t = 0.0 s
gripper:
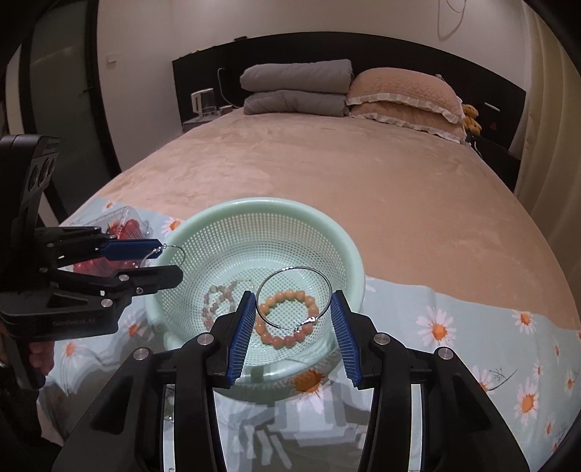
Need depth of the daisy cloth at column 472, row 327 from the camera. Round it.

about 19 centimeters

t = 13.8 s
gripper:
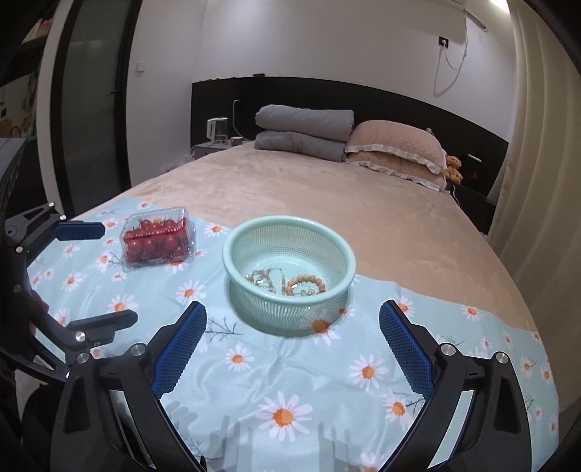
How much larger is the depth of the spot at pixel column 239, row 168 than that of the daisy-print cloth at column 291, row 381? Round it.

about 73 centimeters

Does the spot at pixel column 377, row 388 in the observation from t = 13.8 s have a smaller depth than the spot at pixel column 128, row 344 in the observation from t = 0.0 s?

no

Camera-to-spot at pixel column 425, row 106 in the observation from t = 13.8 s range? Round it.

about 126 centimeters

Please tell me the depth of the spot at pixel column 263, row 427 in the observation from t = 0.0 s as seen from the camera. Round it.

about 15 centimeters

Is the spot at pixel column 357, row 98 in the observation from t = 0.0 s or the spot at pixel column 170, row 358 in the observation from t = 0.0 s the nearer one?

the spot at pixel column 170, row 358 in the observation from t = 0.0 s

